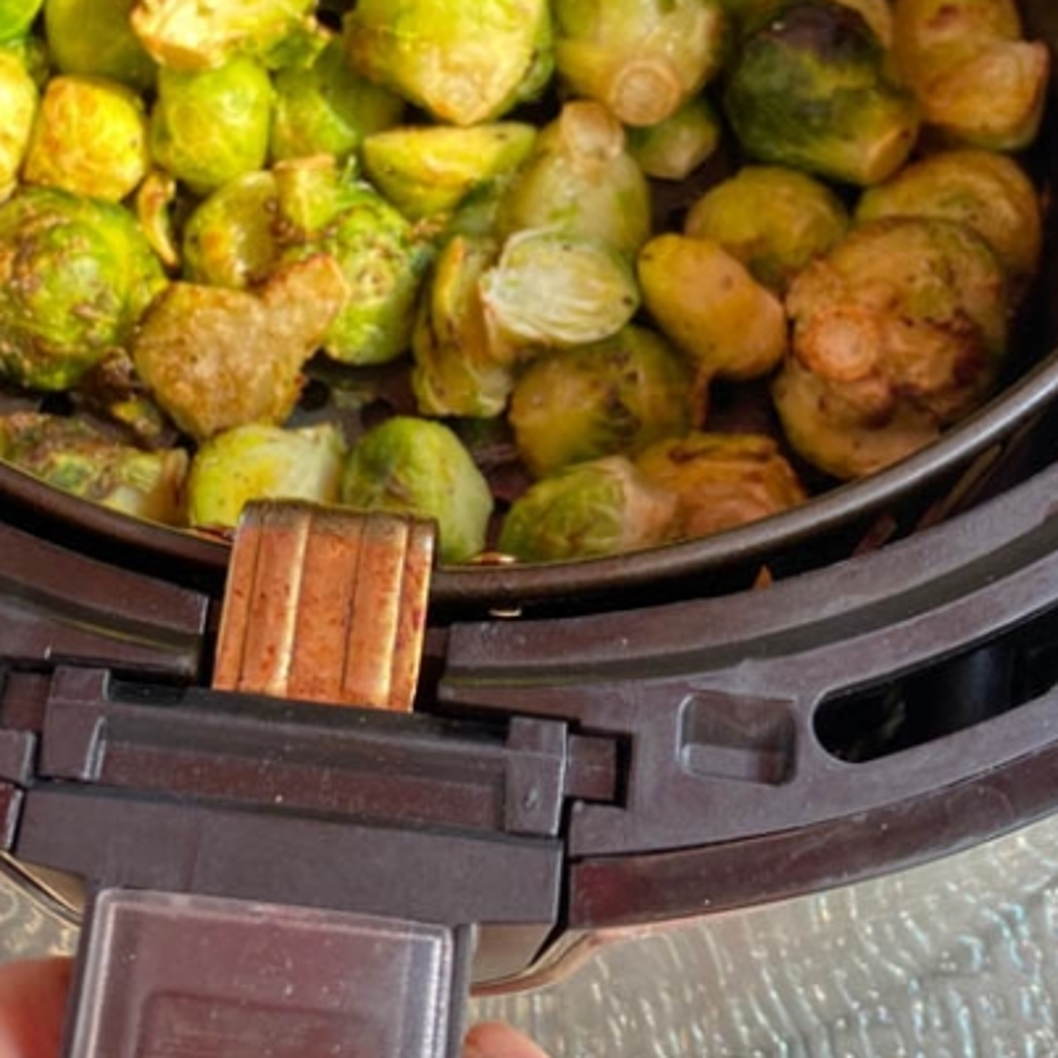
the brussels sprout at (896, 327) breadth = 27 millimetres
the roasted brussels sprout at (238, 346) measured width = 23 millimetres
the roasted brussels sprout at (238, 346) depth (from camera) = 336 millimetres
